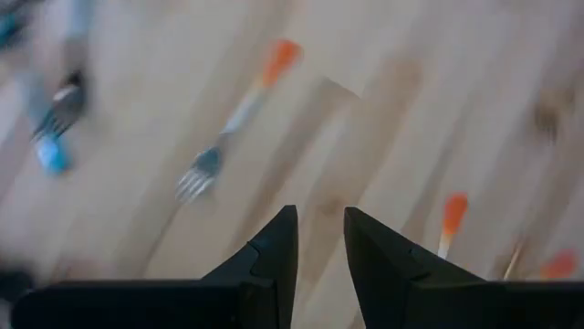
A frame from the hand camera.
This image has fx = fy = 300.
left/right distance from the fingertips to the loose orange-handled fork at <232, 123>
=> Left: 6.7 cm
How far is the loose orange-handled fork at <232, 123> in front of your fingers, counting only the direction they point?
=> 16.6 cm
